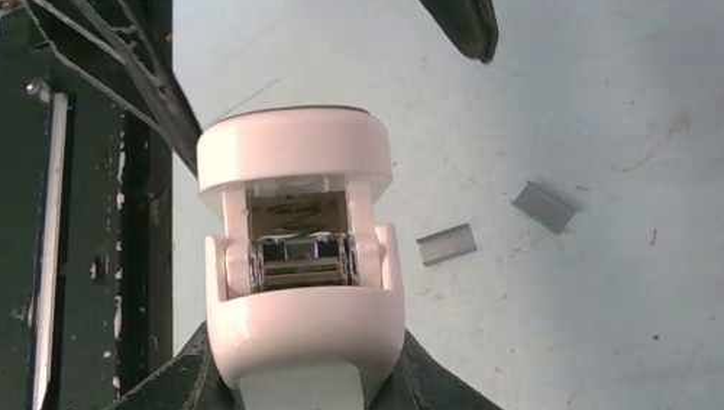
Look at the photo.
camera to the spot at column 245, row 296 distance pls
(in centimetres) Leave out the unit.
8.1

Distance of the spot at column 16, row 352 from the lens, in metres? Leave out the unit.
0.351

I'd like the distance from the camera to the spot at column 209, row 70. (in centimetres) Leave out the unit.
39.1

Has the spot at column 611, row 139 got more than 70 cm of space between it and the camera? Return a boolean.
False

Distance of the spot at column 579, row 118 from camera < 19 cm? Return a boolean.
False

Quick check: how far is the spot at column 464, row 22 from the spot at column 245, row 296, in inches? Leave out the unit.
5.0

